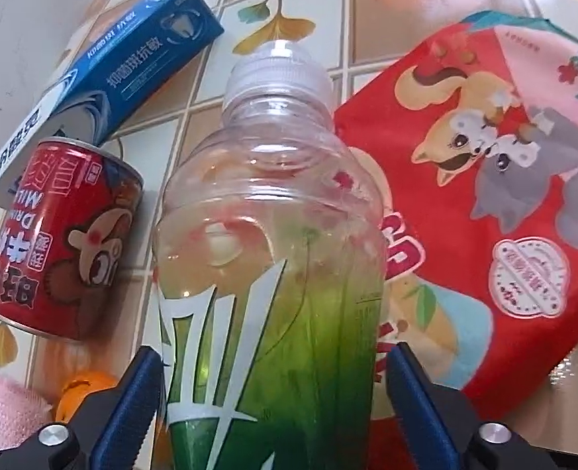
- In this picture, how far from the camera is point [219, 168]?
[A] 0.104 m
[B] 0.155 m
- [A] 0.104 m
- What's the camera depth reading for point [510, 273]?
[A] 0.056 m
[B] 0.027 m
[C] 0.114 m
[D] 0.232 m
- [C] 0.114 m
- hey which is further back, point [539, 35] or point [118, 121]
[A] point [118, 121]
[B] point [539, 35]
- [A] point [118, 121]
